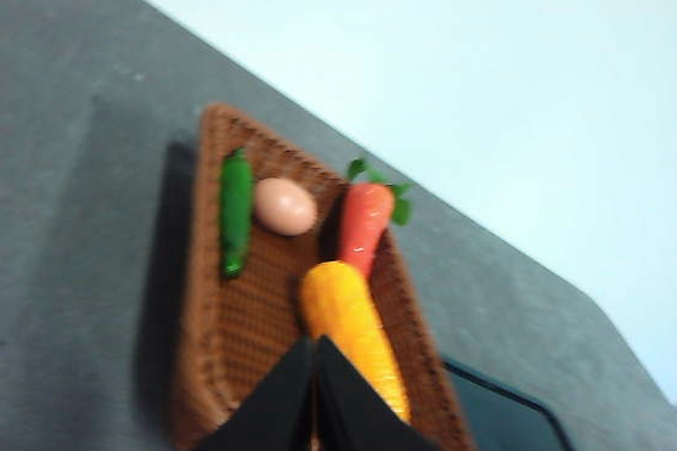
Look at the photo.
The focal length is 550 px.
Q: For the brown wicker basket @ (241, 321), what's the left/right correction for the gripper? Measure in inches. A rough figure will do. Digits only. Positive means right.
A: -2
Q: Which is closest to the pincers, the corn @ (338, 308) or the green vegetable @ (236, 169)?
A: corn
Q: Robot, how far forward along the gripper's axis is the brown wicker basket @ (241, 321) from your fingertips? Measure in inches. A rough figure will do. Digits only.
A: 8
